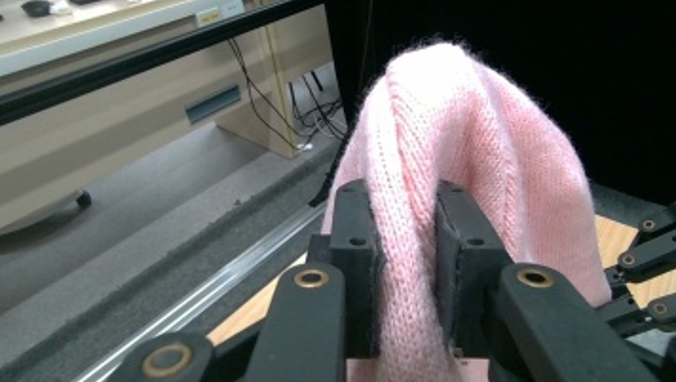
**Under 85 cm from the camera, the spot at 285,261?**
No

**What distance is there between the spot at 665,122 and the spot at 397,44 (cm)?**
81.1 cm

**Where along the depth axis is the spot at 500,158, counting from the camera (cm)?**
11.4 cm

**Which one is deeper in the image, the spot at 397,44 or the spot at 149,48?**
The spot at 397,44

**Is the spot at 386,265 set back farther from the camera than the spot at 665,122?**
No

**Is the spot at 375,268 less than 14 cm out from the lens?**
Yes

